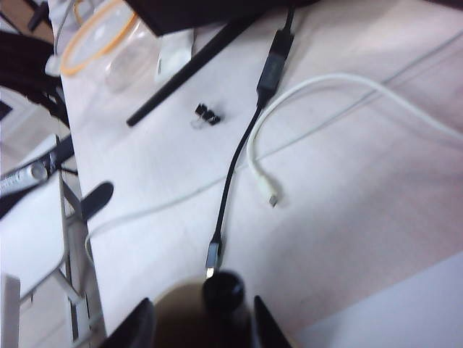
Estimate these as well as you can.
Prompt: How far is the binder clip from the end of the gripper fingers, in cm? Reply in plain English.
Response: The separation between the fingertips and the binder clip measures 28.1 centimetres.

